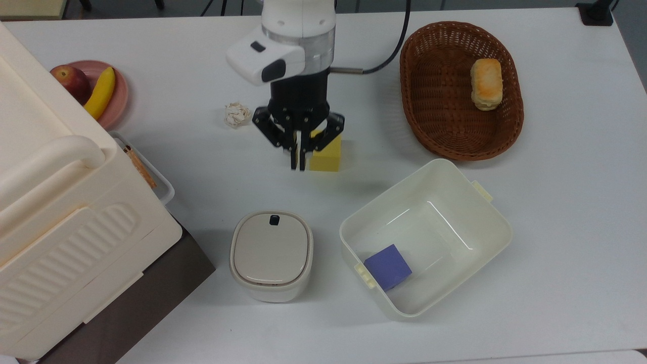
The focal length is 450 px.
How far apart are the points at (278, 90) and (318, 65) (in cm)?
6.4
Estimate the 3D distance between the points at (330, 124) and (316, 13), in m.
0.171
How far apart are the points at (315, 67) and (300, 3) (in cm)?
7.9
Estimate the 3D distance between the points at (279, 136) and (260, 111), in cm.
4.9
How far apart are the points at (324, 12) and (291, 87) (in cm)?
9.9
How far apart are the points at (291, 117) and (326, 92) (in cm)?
6.0
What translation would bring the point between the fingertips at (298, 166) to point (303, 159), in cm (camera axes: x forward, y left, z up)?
-2.5, -0.9, 0.9
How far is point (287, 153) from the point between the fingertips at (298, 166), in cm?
3.3
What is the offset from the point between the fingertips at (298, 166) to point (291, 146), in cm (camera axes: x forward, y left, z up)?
-4.1, 0.7, 2.7
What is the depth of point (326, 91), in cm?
58.6
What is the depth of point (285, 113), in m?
0.608
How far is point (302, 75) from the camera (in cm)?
55.8
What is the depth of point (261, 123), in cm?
62.6
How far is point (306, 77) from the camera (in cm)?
54.9
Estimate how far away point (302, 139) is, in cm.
63.1
